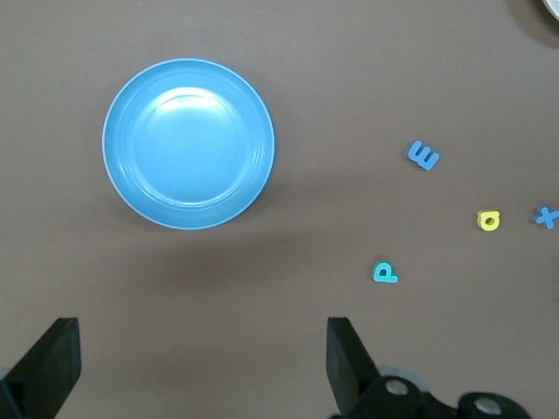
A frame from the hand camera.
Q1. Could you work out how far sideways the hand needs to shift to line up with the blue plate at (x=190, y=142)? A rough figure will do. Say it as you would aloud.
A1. four centimetres to the left

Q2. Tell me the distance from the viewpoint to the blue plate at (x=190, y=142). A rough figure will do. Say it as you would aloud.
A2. fifty centimetres

